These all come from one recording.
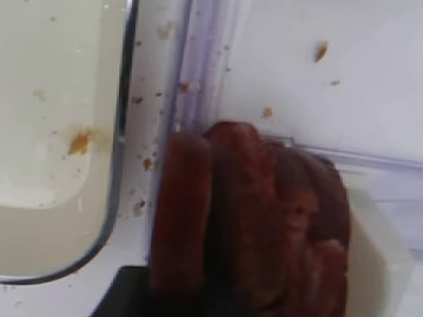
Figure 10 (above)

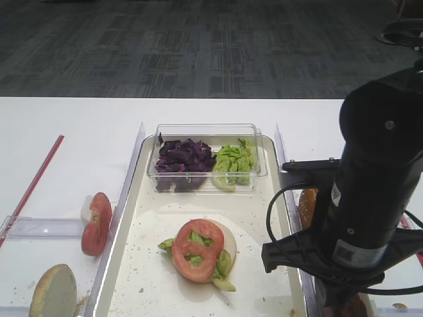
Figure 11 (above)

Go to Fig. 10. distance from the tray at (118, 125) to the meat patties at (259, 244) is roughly 0.051 m
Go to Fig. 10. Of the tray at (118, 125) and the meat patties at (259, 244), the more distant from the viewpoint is the tray.
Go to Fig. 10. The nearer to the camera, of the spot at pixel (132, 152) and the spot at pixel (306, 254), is the spot at pixel (306, 254).
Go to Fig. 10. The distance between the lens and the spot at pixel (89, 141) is 0.171 m.
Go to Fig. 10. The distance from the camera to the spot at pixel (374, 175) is 0.181 m.
